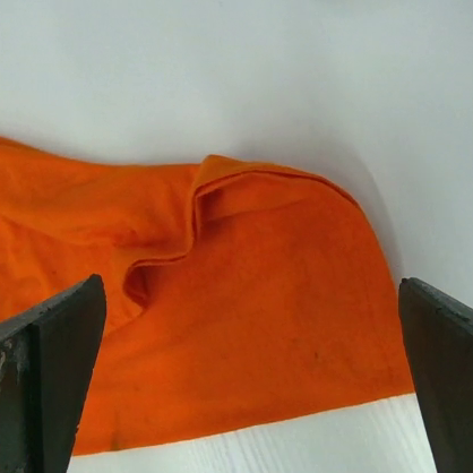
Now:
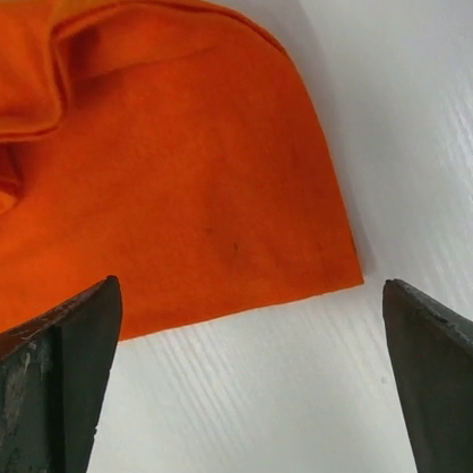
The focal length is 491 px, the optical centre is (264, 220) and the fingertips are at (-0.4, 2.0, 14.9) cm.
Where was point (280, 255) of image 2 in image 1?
[353, 363]
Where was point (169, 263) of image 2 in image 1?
[260, 367]
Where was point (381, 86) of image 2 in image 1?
[432, 230]
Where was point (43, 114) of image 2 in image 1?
[175, 246]
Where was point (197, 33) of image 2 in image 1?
[292, 191]
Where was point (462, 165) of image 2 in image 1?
out of view
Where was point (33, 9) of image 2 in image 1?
[175, 173]
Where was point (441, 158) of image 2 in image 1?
out of view
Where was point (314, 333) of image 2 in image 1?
[379, 432]
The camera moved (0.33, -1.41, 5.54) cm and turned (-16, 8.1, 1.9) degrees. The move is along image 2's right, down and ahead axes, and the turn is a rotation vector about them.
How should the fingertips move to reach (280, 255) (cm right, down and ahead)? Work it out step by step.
Match in image 1: (353, 363)
Lens distortion: small
Corrected for the turn = (353, 363) rotated by (16, -8.1, -1.9) degrees = (282, 219)
Parallax in y = 219 - 255 = -36 px
Pixels from centre = 219 - 220 = -1 px
Depth = (focal length * move down - pixels from centre * move ahead) / parallax = (491 * (-1.41) - (-1) * 5.54) / (-36) = (-692.31 - (-5.54)) / (-36) = -686.77 / (-36) = 19.1 cm
Right of the camera = (x - centre x) * depth / focal length = (280 - 264) * 19.1 / 491 = 0.6 cm
Down from the camera = (y - centre y) * depth / focal length = (255 - 220) * 19.1 / 491 = 1.4 cm
From the fingertips = (right, down, depth) - fingertips = (0.6, 1.4, 19.1) - (-0.4, 2.0, 14.9) = (1.0, -0.6, 4.2) cm
Would closing now pinch that exact spot? no
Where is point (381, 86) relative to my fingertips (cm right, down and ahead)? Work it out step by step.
Match in image 1: (432, 230)
Lens distortion: small
Corrected for the turn = (432, 230) rotated by (16, -8.1, -1.9) degrees = (360, 88)
Parallax in x = 360 - 381 = -21 px
Pixels from centre = 360 - 264 = 96 px
Depth = (focal length * move right - pixels from centre * move ahead) / parallax = (491 * 0.33 - 96 * 5.54) / (-21) = (162.03 - 531.84) / (-21) = -369.81 / (-21) = 17.6 cm
Right of the camera = (x - centre x) * depth / focal length = (381 - 264) * 17.6 / 491 = 4.2 cm
Down from the camera = (y - centre y) * depth / focal length = (86 - 220) * 17.6 / 491 = -4.8 cm
From the fingertips = (right, down, depth) - fingertips = (4.2, -4.8, 17.6) - (-0.4, 2.0, 14.9) = (4.6, -6.8, 2.7) cm
Would closing now pinch that exact spot? no
